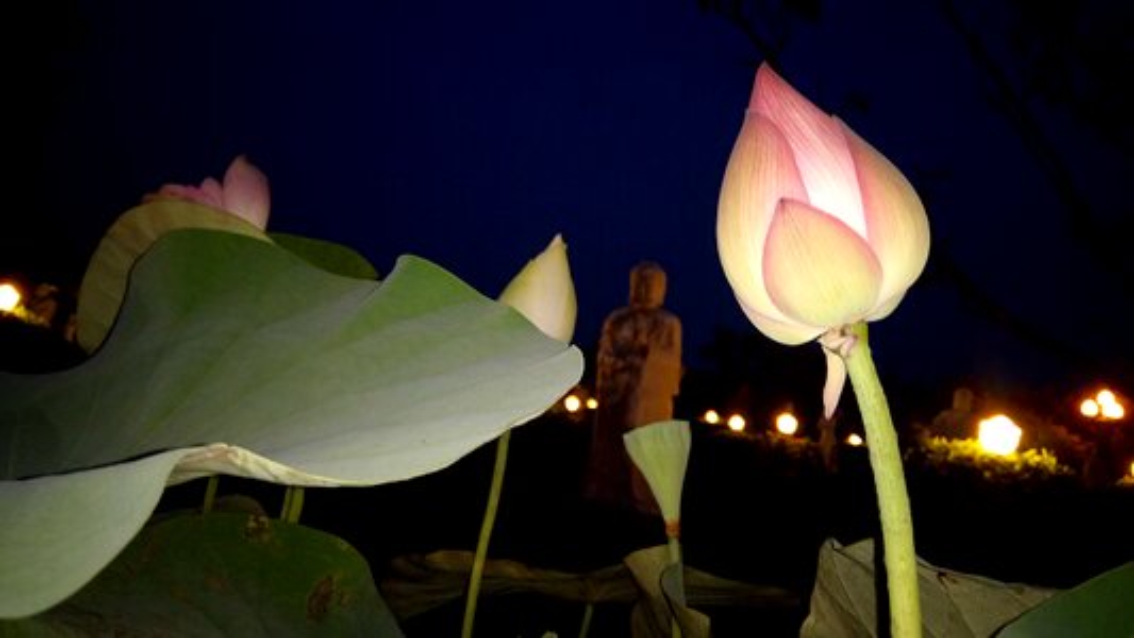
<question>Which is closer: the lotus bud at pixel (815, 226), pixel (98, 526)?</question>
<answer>pixel (98, 526)</answer>
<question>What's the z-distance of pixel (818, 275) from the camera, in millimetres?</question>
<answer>approx. 464 millimetres</answer>
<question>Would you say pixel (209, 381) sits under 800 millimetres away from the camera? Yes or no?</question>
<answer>yes</answer>
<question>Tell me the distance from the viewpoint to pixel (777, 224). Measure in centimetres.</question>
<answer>approx. 46.9 centimetres</answer>
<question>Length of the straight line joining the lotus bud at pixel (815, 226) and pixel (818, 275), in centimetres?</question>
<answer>approx. 1.9 centimetres</answer>
